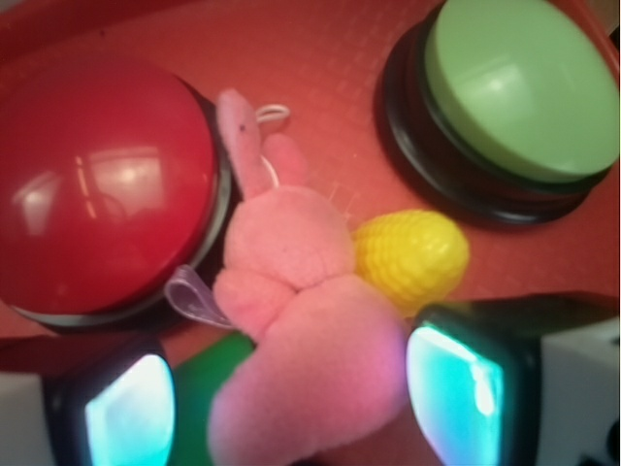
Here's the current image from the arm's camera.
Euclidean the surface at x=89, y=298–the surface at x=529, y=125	121 mm.
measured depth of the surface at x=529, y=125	84 mm.
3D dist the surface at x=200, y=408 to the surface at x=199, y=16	144 mm.
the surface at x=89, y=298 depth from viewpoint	70 mm.
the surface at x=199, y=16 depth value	127 mm.
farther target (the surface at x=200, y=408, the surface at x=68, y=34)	The surface at x=68, y=34.
